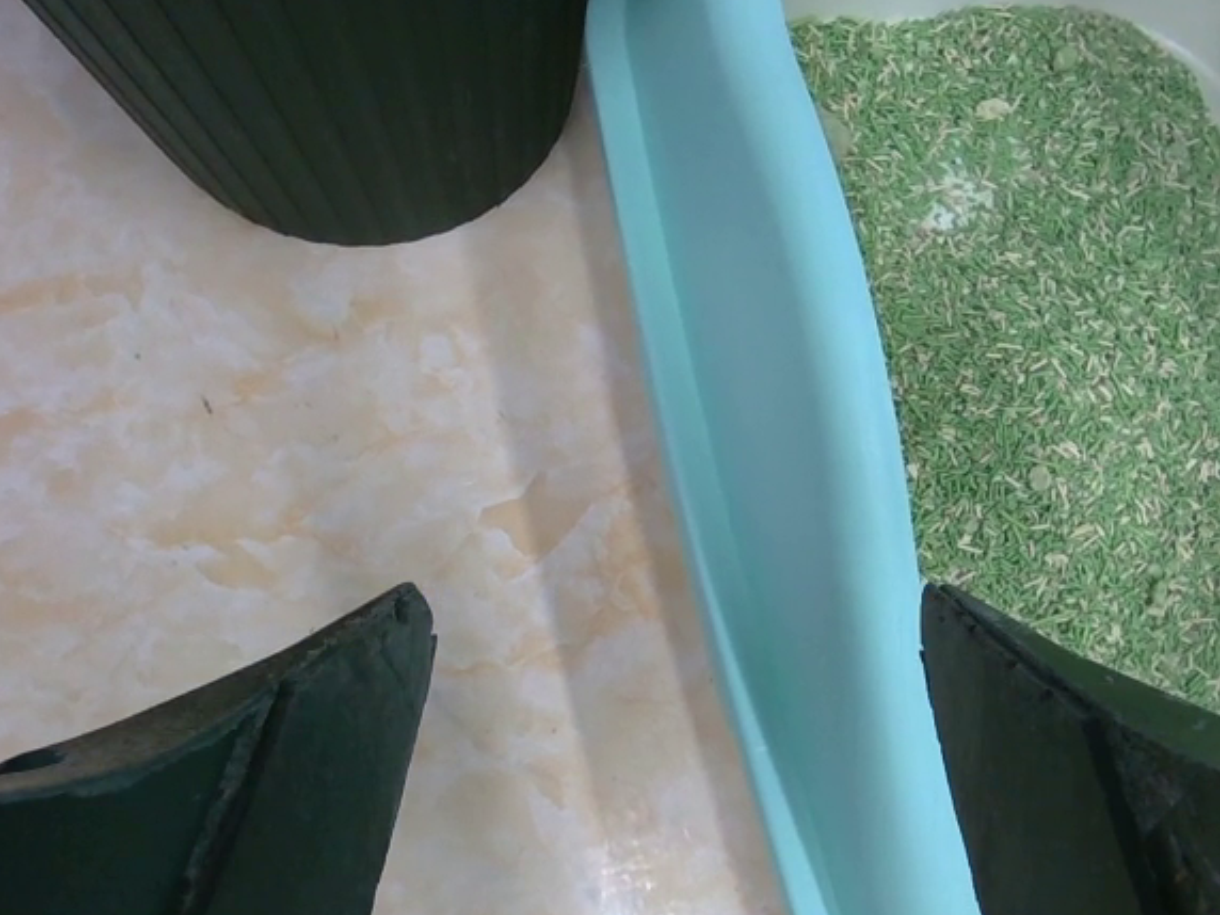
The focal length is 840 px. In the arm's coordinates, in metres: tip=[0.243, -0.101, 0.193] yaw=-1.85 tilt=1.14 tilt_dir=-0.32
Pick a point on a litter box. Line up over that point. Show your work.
Litter box: at (768, 380)
Going straight down, the gripper lands at: (636, 674)
Gap right in the image ≈ 0.027 m
Gap up in the image ≈ 0.063 m
Image right, in the arm's axes = (cos(yaw), sin(yaw)) = (cos(-1.85), sin(-1.85)) = (-0.276, -0.961)
Image up, in the arm's axes = (-sin(yaw), cos(yaw)) = (0.961, -0.276)
Move = gap right × image right + gap up × image up = 0.027 × (-0.276, -0.961) + 0.063 × (0.961, -0.276) = (0.053, -0.043) m
Target = tip + move = (0.243, -0.101) + (0.053, -0.043) = (0.296, -0.144) m
Length of the move = √(0.053² + (-0.043)²) = 0.068 m
Lined up already (within 0.02 m)? 0.068 ≥ 0.02, so no
